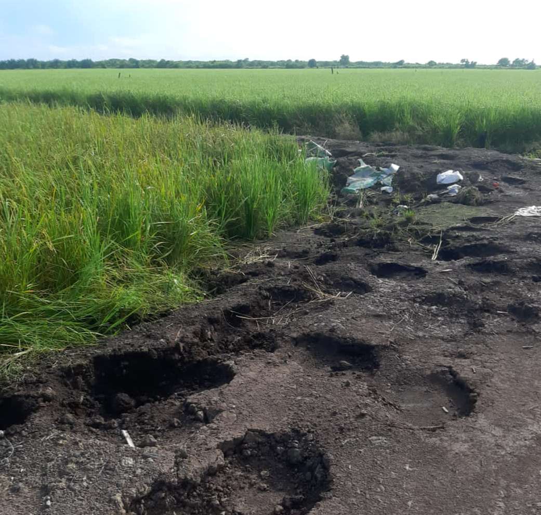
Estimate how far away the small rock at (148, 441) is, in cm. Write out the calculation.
Endpoints: (138, 444), (158, 443)
Real size ~ 7.7 cm
Size in pixels = sqrt((158 - 138)**2 + (444 - 443)**2) = 20 px
Focal length ~ 550 px
Distance from the camera = focal length * real size / size in pixels = 550 * 7.7 / 20 = 211.8 cm
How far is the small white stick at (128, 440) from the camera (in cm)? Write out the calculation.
Endpoints: (123, 429), (133, 448)
Real size ~ 8.8 cm
Size in pixels = sqrt((133 - 123)**2 + (448 - 429)**2) = 21 px
Distance from the camera = focal length * real size / size in pixels = 550 * 8.8 / 21 = 230.5 cm
